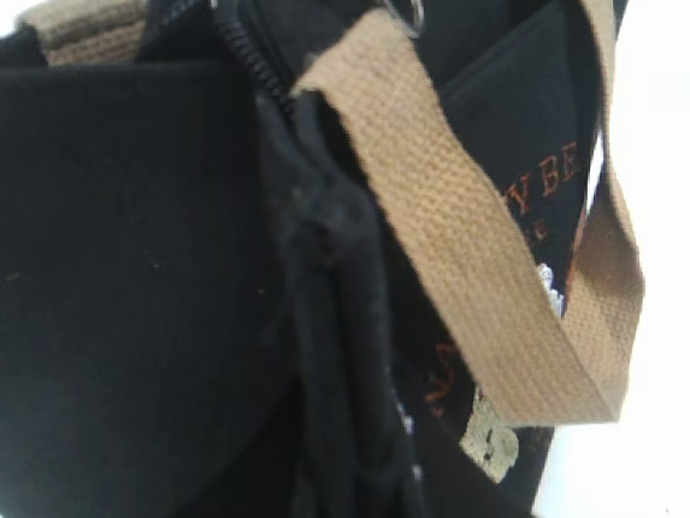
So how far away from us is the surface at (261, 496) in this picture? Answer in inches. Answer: 2.9 inches
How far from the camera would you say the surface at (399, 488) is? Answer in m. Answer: 0.076 metres
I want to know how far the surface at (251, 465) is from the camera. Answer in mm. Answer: 81 millimetres
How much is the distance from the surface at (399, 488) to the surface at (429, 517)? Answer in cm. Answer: 0.8 centimetres
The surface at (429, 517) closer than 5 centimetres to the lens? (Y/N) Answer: N
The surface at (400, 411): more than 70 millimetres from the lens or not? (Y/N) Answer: Y
